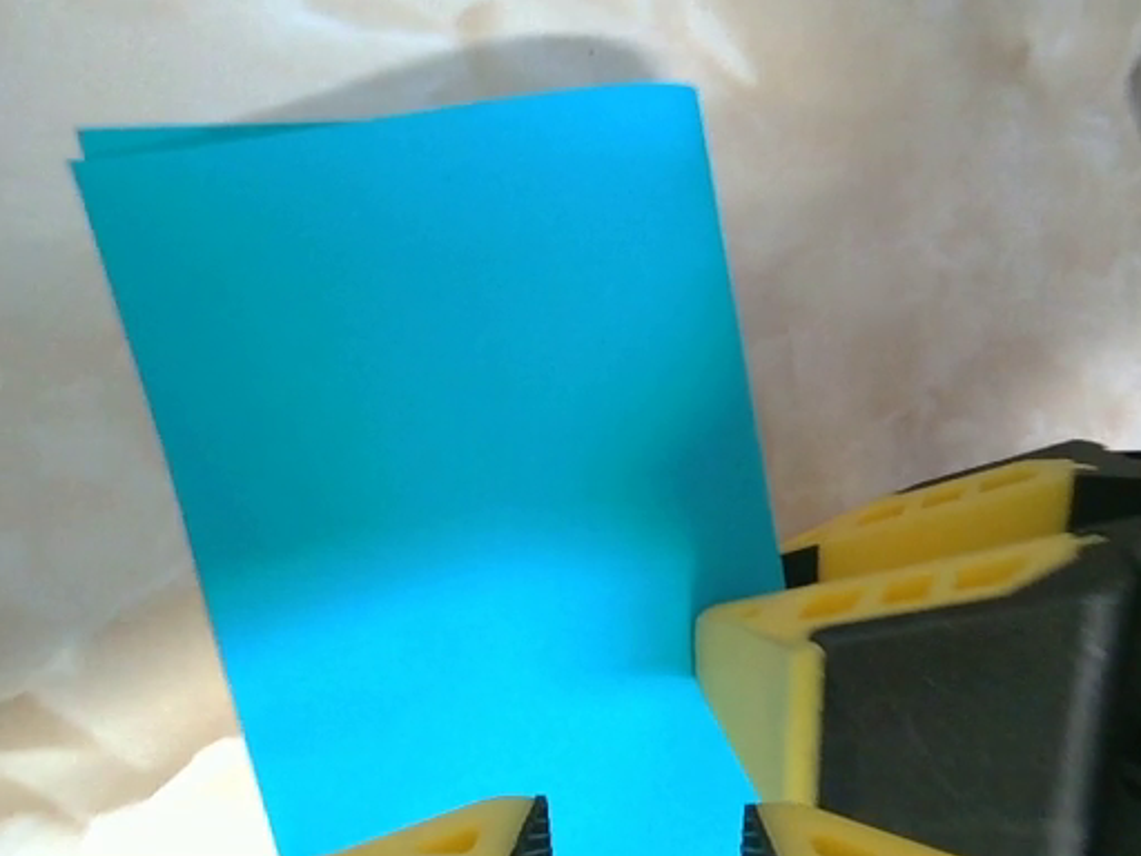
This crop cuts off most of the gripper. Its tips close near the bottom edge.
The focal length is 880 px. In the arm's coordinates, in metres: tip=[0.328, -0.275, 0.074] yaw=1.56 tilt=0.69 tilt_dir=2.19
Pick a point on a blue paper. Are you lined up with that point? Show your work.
Blue paper: pixel (435, 342)
Going straight down, the gripper lands at: (448, 711)
Error right in the image ~ -0.003 m
Error up in the image ~ 0.059 m
Image right, in the arm's axes = (cos(yaw), sin(yaw)) = (cos(1.56), sin(1.56)) = (0.011, 1.000)
Image up, in the arm's axes = (-sin(yaw), cos(yaw)) = (-1.000, 0.011)
Move = error right * image right + error up * image up = -0.003 * (0.011, 1.000) + 0.059 * (-1.000, 0.011) = (-0.059, -0.002) m
Target = tip + move = (0.328, -0.275) + (-0.059, -0.002) = (0.269, -0.277) m
Length of the move = sqrt((-0.059)**2 + (-0.002)**2) = 0.059 m
Lined up (within 0.02 m)? 0.059 >= 0.02, so no
